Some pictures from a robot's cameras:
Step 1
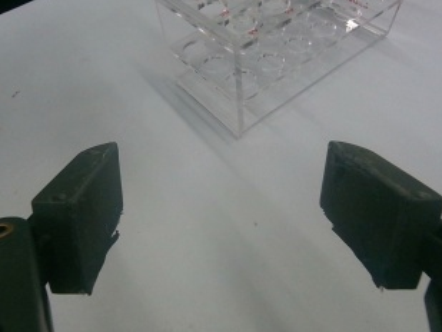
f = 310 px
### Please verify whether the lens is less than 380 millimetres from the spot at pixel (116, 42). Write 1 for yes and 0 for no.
1

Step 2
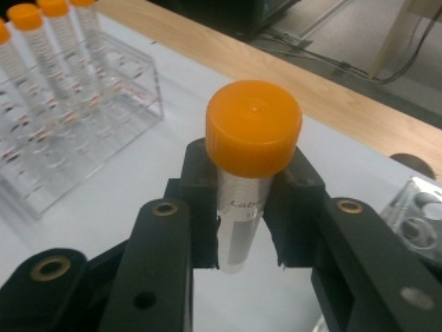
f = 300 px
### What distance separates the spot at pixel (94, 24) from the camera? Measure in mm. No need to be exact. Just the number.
261

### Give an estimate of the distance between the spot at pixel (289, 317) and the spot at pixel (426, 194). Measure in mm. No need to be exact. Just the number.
122

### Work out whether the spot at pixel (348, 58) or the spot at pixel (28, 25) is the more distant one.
spot at pixel (348, 58)

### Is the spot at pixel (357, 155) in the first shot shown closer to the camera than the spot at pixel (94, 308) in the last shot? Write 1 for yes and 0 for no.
0

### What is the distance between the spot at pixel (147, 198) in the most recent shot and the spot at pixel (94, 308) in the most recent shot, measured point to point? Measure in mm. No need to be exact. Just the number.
206

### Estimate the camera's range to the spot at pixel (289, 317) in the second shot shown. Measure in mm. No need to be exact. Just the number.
211

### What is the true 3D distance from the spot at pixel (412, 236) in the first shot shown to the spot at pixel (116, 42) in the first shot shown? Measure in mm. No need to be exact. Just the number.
285

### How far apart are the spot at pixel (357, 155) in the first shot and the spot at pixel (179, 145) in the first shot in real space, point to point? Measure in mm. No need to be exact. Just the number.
137

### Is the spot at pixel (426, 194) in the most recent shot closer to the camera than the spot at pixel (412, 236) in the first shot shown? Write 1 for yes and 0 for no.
0

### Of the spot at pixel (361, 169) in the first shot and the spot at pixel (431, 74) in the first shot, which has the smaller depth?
spot at pixel (361, 169) in the first shot

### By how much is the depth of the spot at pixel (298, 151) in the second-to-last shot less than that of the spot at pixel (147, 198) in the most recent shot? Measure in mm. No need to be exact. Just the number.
61

